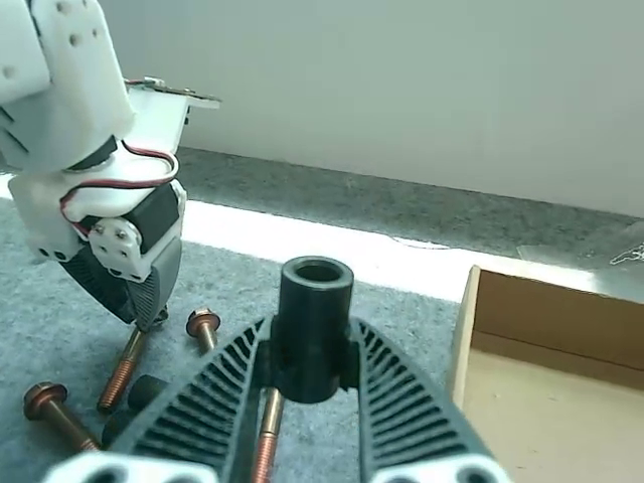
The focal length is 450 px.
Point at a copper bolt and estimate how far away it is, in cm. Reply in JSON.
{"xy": [45, 397], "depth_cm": 23.0}
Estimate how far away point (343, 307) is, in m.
0.114
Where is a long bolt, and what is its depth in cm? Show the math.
Pixel: (119, 379)
Edges: (103, 412), (142, 332)
Size in the image = √((142 - 103)² + (412 - 332)²) = 89 px
Real size ≈ 5.0 cm
Depth = focal length × real size / size in the image = 450 × 5.0 / 89 = 25.3 cm
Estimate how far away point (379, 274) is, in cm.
34.4
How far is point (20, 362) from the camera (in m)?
0.263
